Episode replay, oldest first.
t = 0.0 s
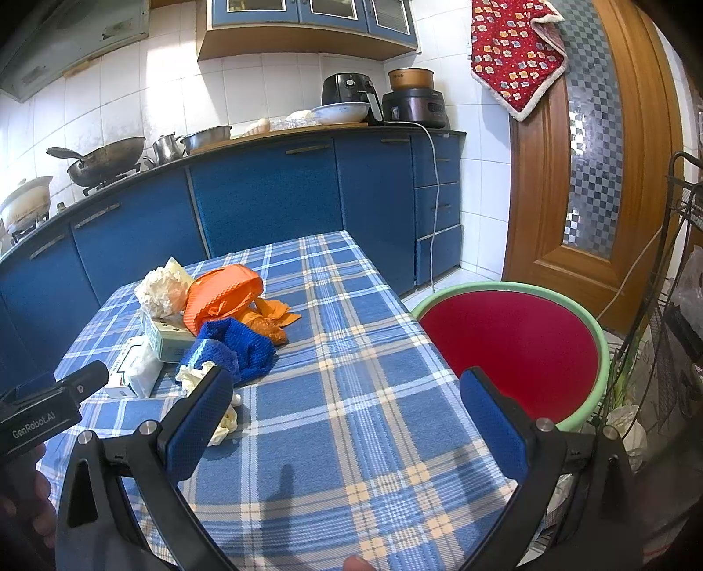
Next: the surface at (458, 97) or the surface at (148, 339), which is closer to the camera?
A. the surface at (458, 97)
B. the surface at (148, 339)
B
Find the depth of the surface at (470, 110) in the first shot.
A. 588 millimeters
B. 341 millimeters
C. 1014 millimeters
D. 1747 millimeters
C
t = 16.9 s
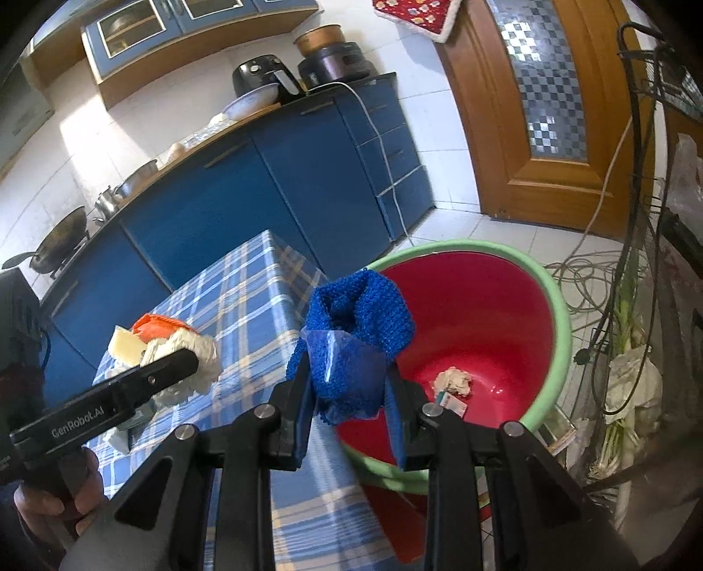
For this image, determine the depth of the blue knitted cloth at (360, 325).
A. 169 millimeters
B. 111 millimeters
B
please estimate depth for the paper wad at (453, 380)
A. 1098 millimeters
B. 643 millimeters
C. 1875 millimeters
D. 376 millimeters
D
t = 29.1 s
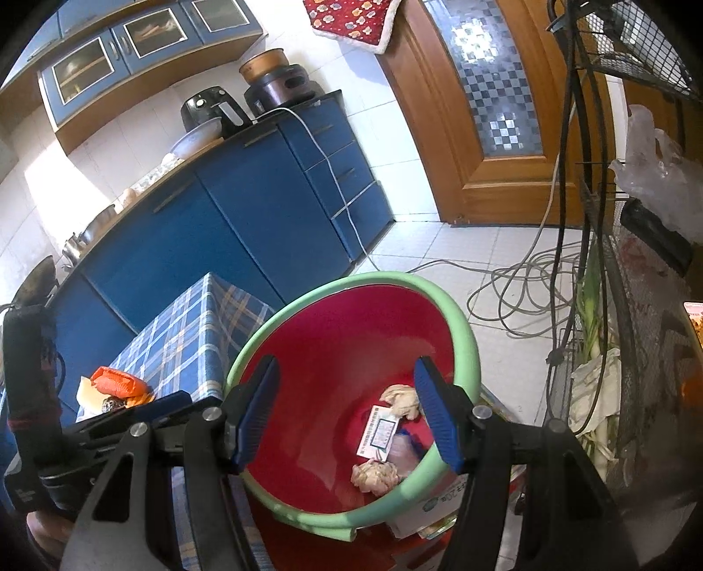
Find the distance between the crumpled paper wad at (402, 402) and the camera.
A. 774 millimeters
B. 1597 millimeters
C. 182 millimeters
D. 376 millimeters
D
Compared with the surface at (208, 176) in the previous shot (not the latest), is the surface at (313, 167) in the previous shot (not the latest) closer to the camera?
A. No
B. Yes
A
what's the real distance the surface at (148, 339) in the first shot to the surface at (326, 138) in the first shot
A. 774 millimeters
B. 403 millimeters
A
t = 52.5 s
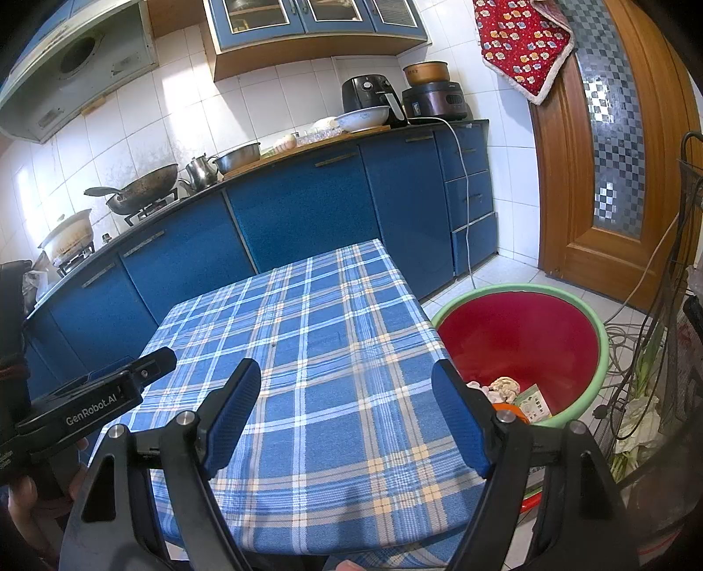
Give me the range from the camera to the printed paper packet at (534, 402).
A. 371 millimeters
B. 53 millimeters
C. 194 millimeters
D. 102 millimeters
A
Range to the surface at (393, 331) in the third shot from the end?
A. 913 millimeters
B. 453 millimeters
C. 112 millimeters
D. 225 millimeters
C
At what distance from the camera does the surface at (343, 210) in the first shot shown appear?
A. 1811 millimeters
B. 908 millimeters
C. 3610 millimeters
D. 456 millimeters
B
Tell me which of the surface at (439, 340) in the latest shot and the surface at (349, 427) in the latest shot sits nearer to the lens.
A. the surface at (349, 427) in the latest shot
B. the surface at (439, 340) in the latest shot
A
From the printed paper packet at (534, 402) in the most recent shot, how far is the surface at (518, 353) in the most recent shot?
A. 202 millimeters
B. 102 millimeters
B
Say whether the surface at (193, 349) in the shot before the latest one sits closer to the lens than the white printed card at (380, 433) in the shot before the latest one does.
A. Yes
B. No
A
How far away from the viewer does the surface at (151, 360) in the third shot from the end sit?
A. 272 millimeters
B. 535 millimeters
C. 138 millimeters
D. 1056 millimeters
C
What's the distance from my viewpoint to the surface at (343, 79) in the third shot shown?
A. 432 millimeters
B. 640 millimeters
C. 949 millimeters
C
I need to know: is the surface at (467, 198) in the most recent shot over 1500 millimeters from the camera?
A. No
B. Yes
A
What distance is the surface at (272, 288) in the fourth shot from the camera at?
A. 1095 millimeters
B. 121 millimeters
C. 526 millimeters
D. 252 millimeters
C
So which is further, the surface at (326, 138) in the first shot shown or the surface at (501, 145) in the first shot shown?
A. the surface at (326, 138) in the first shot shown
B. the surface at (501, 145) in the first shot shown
B
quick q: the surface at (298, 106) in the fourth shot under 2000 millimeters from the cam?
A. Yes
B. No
A
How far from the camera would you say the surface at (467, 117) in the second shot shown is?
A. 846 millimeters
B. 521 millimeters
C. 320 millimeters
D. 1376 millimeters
A
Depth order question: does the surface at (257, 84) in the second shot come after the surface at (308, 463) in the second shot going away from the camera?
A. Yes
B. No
A
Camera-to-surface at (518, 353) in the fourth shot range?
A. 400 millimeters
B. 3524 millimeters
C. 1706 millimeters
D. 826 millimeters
A
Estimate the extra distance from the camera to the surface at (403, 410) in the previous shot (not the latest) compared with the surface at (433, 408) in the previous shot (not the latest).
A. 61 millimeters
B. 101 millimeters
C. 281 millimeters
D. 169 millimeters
C
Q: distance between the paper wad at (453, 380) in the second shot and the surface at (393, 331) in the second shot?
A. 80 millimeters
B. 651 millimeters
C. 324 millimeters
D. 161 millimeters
C
